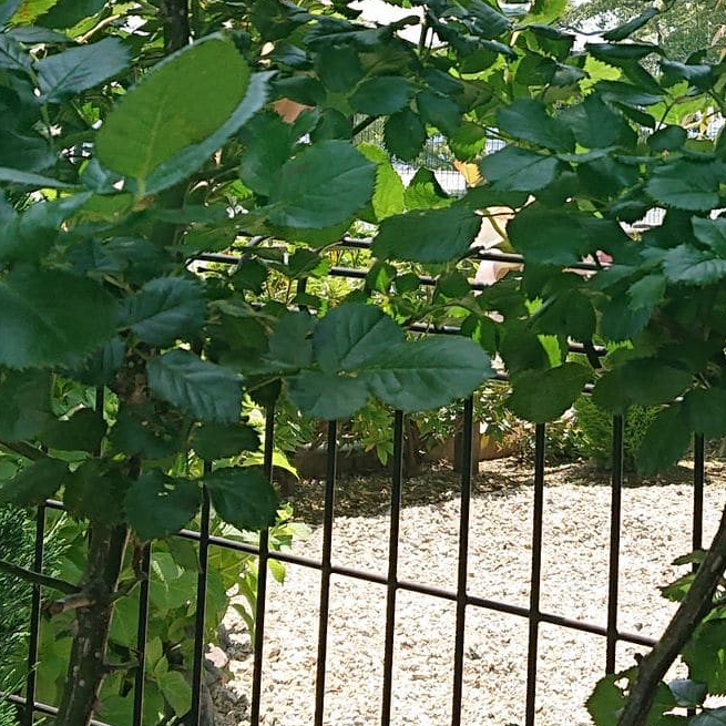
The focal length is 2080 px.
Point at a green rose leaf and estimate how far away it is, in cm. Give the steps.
Pixel: (179, 114)
Edge pixels: (109, 169), (244, 62)
Span in pixels = sqrt((244 - 109)^2 + (169 - 62)^2) = 172 px
Real span: about 5.3 cm
Distance from the camera = focal length * real span / span in pixels = 2080 * 5.3 / 172 = 64.1 cm
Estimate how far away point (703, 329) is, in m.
0.906
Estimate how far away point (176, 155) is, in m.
0.654
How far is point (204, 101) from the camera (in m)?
0.641
